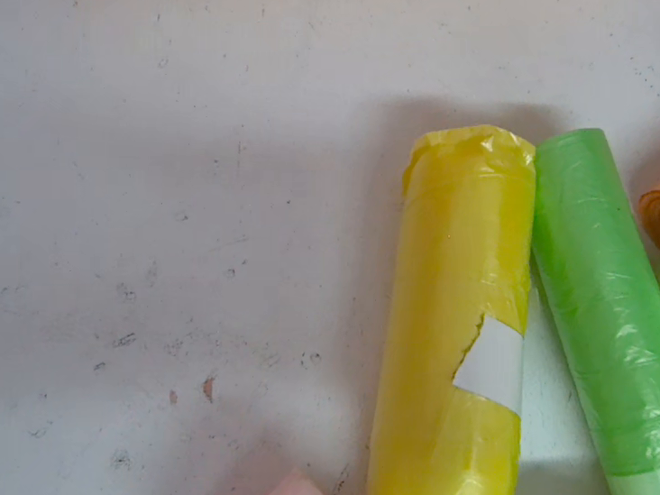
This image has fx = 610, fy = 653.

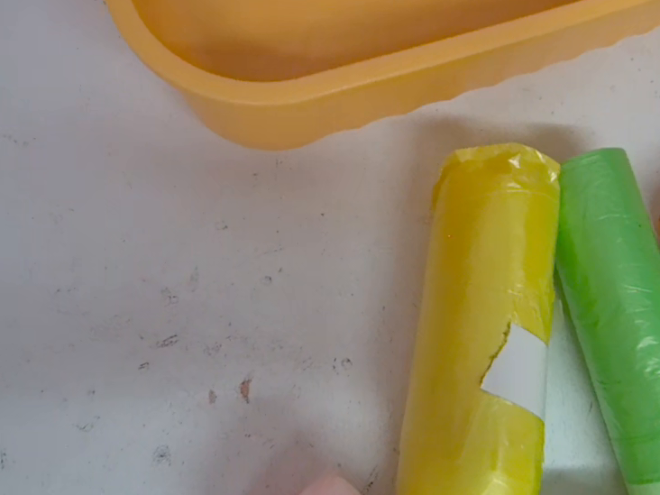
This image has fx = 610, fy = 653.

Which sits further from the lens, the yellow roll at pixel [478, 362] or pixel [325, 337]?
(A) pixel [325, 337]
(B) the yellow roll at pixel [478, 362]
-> (A) pixel [325, 337]
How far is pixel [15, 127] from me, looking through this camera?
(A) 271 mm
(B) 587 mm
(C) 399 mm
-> (A) 271 mm
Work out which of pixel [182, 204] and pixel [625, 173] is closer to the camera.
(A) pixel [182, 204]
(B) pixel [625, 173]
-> (B) pixel [625, 173]
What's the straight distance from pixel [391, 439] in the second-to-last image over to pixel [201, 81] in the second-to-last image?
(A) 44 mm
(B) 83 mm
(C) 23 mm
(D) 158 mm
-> (D) 158 mm
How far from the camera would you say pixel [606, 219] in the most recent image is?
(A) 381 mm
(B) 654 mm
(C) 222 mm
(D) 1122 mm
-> (C) 222 mm
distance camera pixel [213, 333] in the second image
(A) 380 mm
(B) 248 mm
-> (B) 248 mm
